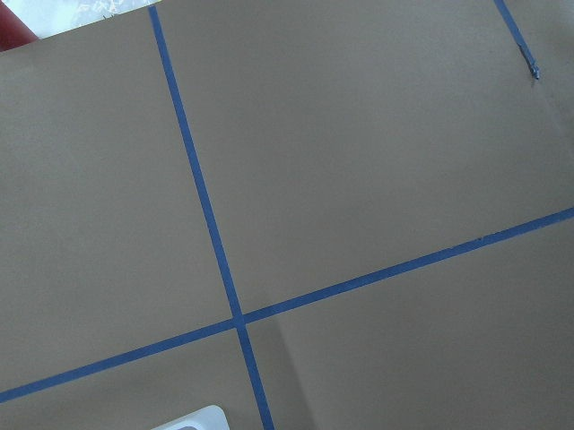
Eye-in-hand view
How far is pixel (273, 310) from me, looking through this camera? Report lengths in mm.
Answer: ~437 mm
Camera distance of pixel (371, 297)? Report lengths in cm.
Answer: ~43.5 cm
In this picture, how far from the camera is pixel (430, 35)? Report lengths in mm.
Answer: ~493 mm
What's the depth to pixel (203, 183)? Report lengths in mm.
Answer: ~470 mm
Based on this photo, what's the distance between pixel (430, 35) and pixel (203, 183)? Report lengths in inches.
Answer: ~12.5 in
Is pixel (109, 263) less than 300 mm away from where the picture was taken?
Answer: no
